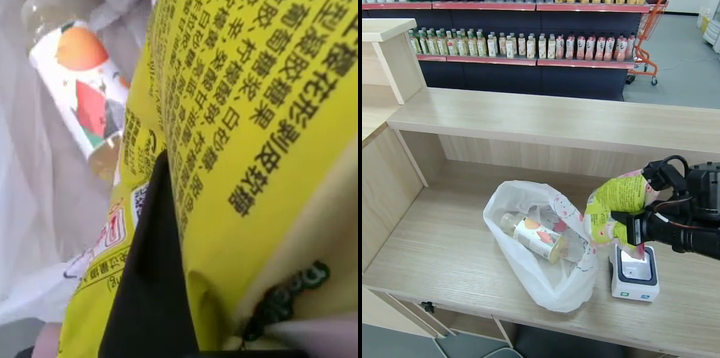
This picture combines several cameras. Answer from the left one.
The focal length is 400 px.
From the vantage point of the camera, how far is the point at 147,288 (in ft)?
0.26

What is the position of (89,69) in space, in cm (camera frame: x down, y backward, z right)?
(-9.4, -33.9, -7.6)

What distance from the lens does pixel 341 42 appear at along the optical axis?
0.05 m

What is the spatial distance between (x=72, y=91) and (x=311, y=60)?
30.5 centimetres

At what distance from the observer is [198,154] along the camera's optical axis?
7.2 cm

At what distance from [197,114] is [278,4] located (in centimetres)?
2.2

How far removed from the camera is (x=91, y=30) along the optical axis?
35.1cm

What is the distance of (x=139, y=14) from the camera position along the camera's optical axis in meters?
0.36

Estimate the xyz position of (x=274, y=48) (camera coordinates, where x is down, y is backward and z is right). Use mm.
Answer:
(-20, -60, 14)

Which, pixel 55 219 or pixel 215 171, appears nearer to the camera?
pixel 215 171

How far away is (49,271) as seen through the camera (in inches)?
10.92

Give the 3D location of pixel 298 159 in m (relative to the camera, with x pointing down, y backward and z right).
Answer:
(-0.003, -0.057, 0.017)

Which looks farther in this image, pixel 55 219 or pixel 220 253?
pixel 55 219

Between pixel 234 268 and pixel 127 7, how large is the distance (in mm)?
346

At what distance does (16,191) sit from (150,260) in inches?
10.21

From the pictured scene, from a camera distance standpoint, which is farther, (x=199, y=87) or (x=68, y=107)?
(x=68, y=107)

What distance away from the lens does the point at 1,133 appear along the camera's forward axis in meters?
0.29

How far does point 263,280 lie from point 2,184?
0.28 m

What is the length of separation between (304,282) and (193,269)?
1.9 centimetres

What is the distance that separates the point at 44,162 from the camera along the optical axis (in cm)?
33.5

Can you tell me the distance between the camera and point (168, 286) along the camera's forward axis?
0.253 ft
